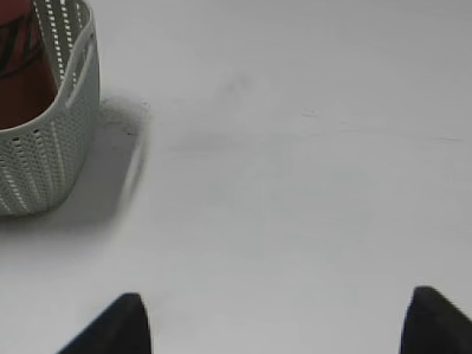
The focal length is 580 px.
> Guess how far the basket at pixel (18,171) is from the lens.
roughly 13.2 inches
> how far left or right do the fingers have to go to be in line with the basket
5.7 inches to the left
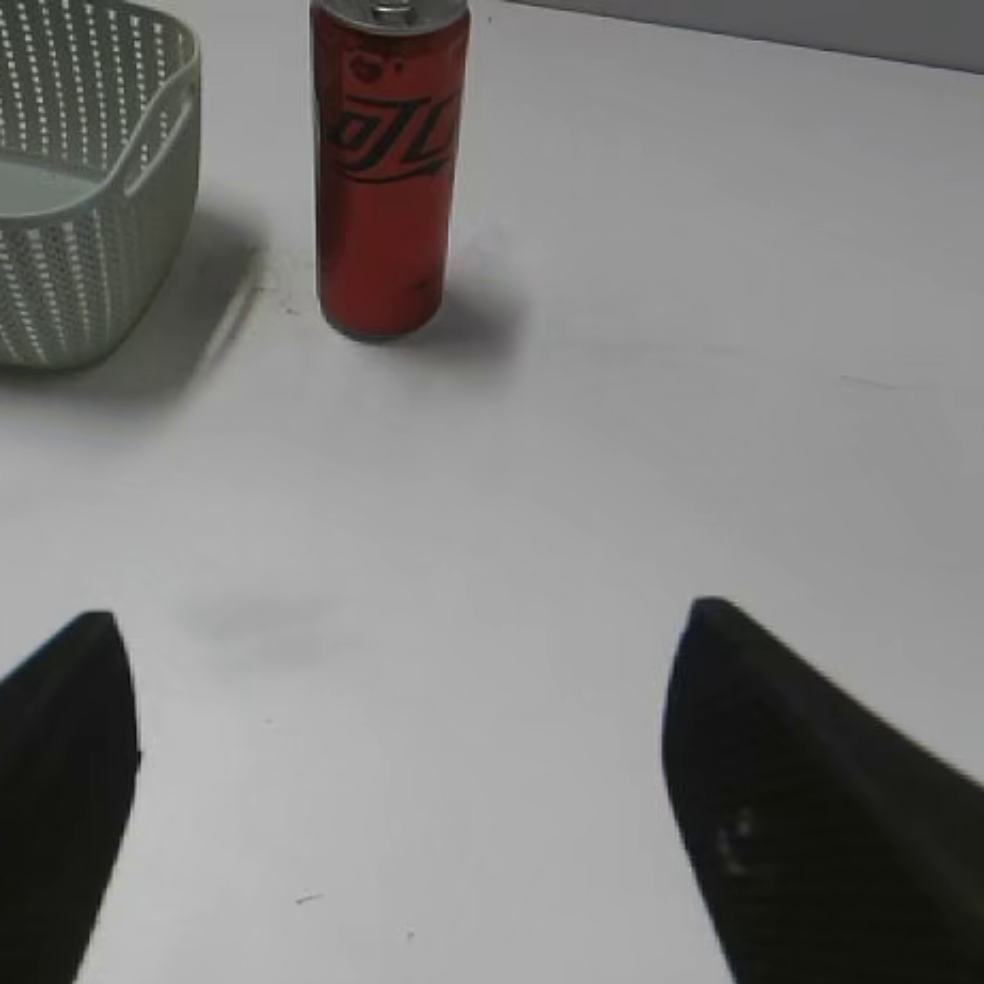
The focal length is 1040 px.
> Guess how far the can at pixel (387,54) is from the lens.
roughly 13.6 inches
